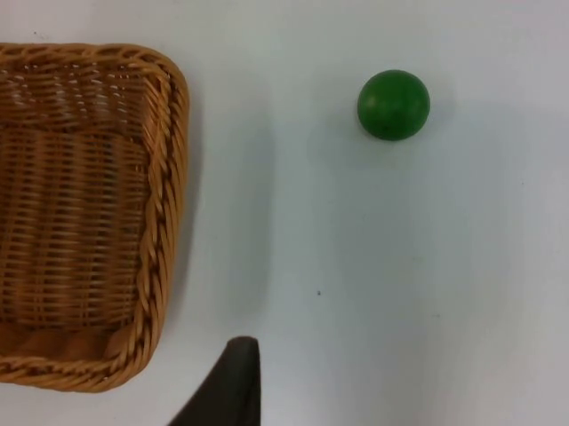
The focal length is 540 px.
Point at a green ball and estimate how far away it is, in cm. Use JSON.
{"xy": [393, 106], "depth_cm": 33.1}
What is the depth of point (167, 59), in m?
0.319
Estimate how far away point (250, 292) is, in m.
0.341
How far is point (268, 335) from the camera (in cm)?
33.4
